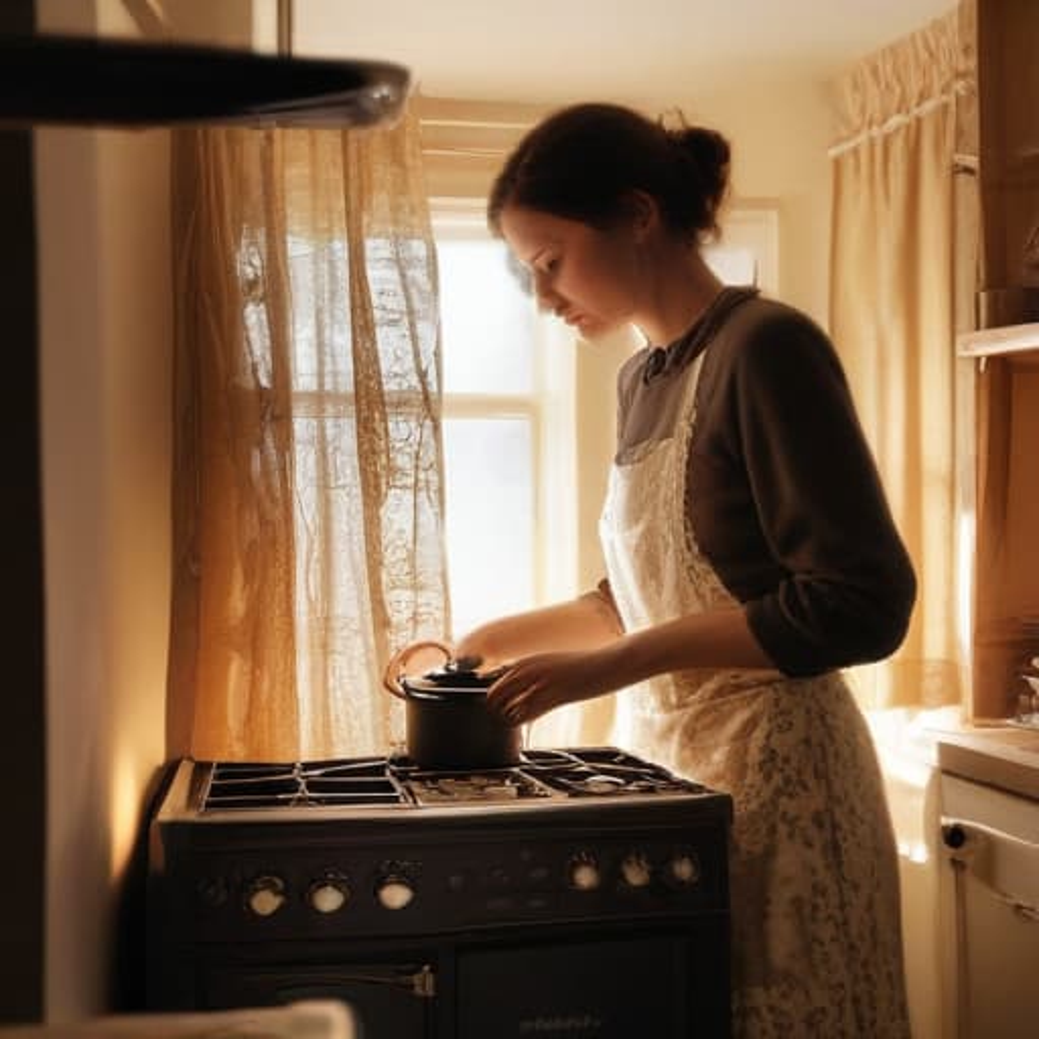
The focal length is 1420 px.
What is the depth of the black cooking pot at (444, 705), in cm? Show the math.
Edge pixels: (395, 654), (517, 764)
Physical size ≈ 19.5 cm
Apparent size = √((517 - 395)² + (764 - 654)²) = 164 px
Depth = focal length · physical size / apparent size = 1420 · 19.5 / 164 = 168.8 cm
